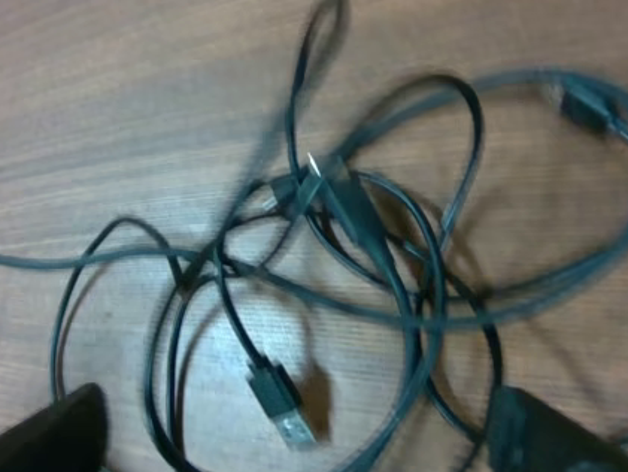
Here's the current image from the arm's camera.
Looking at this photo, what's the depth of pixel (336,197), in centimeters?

Approx. 17.6 centimeters

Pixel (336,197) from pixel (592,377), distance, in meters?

Approx. 0.097 meters

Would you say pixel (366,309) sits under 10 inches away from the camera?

Yes

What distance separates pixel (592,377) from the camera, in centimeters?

Approx. 14.0 centimeters

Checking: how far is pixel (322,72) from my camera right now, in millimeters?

Approx. 219 millimeters

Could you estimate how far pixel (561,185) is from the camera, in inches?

Approx. 6.3 inches

